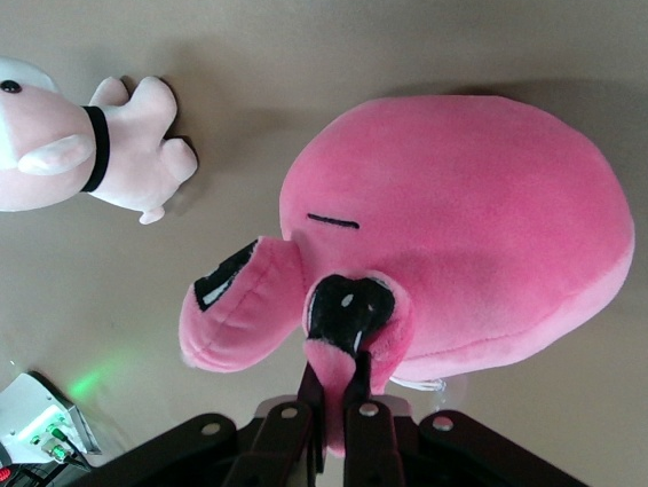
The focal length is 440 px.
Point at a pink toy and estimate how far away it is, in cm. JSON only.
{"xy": [459, 228], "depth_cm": 17.5}
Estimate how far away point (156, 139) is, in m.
0.40
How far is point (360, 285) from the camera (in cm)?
14.5
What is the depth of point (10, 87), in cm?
30.2
